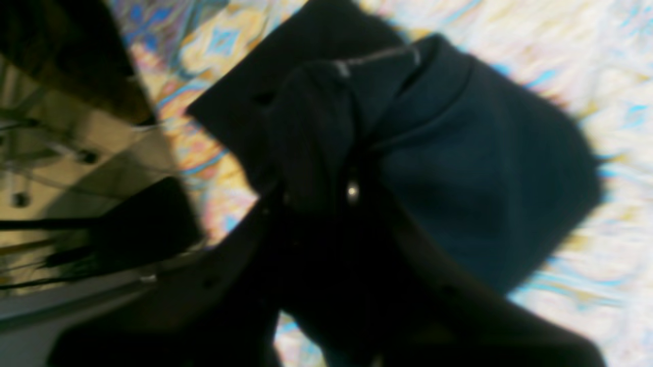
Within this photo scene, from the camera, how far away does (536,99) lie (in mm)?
213

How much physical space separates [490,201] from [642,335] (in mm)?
162

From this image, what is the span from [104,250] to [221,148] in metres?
0.983

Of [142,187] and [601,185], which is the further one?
[142,187]

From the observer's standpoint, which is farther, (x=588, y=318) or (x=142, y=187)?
(x=142, y=187)

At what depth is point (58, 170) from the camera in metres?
1.012

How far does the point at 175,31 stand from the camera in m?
0.271

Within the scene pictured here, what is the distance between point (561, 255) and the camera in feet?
0.669

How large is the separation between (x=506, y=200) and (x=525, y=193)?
1.5 cm

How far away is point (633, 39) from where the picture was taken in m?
0.212

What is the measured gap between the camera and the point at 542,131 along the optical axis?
191 millimetres

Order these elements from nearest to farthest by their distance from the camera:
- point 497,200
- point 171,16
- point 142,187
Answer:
point 497,200
point 171,16
point 142,187

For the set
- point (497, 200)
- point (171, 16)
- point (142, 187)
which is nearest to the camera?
point (497, 200)

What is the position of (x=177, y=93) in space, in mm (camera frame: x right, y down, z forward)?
(-142, -87, 266)

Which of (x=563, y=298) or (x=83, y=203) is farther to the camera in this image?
(x=83, y=203)

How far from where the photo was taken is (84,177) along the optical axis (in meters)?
1.002

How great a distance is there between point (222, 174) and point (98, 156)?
3.413 feet

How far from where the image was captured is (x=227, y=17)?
26.3cm

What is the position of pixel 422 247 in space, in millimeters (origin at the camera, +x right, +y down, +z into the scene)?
(24, 16, 71)

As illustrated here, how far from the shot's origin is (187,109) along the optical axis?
25.9cm

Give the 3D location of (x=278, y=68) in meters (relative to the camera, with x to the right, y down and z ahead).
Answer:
(-0.042, -0.102, 0.245)

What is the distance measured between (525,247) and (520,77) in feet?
0.443

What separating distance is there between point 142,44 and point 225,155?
14.6cm
